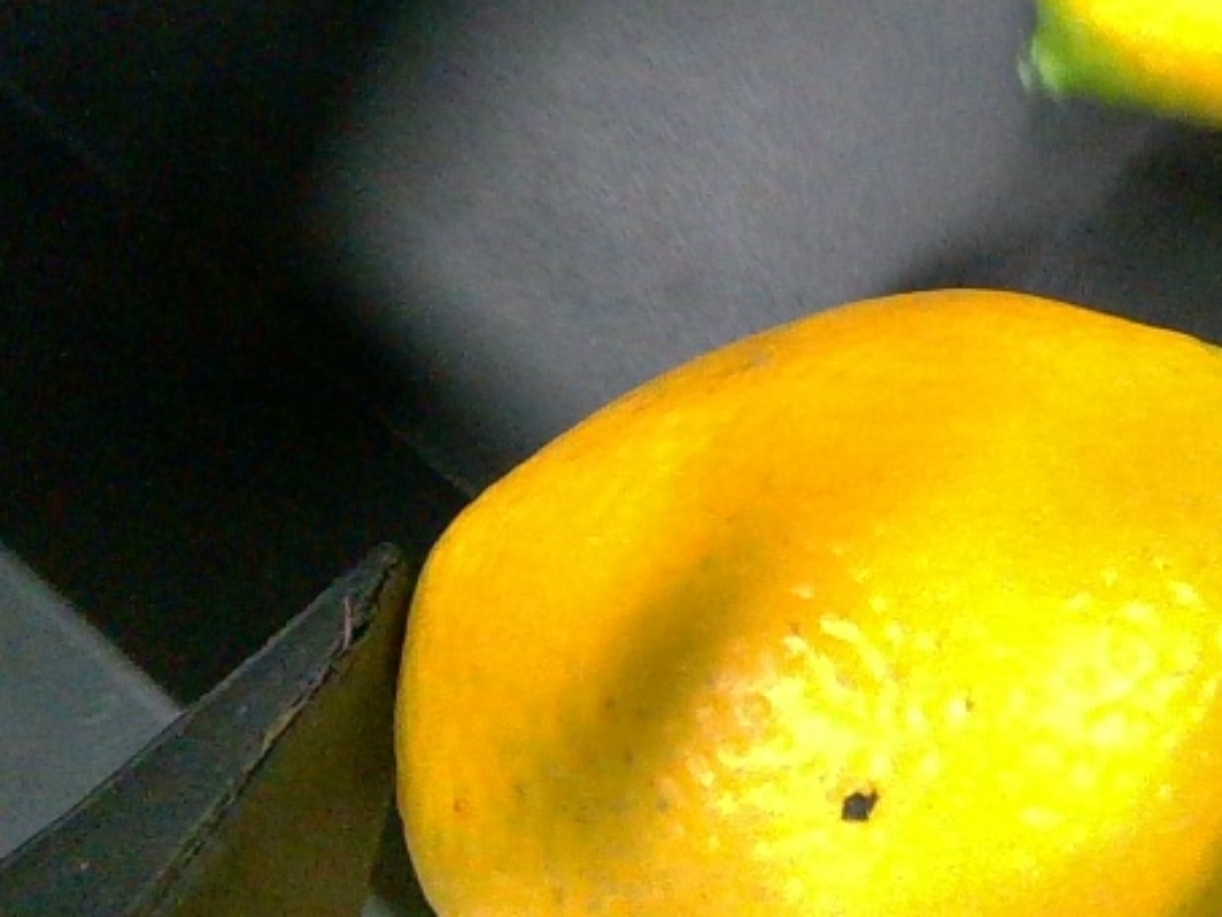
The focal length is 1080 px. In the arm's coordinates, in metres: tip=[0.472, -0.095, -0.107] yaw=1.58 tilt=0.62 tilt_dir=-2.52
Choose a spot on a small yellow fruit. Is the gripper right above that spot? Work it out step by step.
Small yellow fruit: at (934, 637)
Going straight down, the gripper lands at: (824, 588)
Error right in the picture ≈ 0.016 m
Error up in the picture ≈ 0.006 m, after correcting for the viewing angle (in raw pixels, the point is below the landing spot)
Picture right, in the arm's axes = (cos(yaw), sin(yaw)) = (cos(1.58), sin(1.58)) = (-0.009, 1.000)
Picture up, in the arm's axes = (-sin(yaw), cos(yaw)) = (-1.000, -0.009)
Move = error right * picture right + error up * picture up = 0.016 * (-0.009, 1.000) + 0.006 * (-1.000, -0.009) = (-0.006, 0.016) m
New position = tip + move = (0.472, -0.095) + (-0.006, 0.016) = (0.466, -0.079) m
Length of the move = sqrt((-0.006)^2 + 0.016^2) = 0.017 m
Lined up (within 0.02 m)? 0.017 < 0.02, so yes
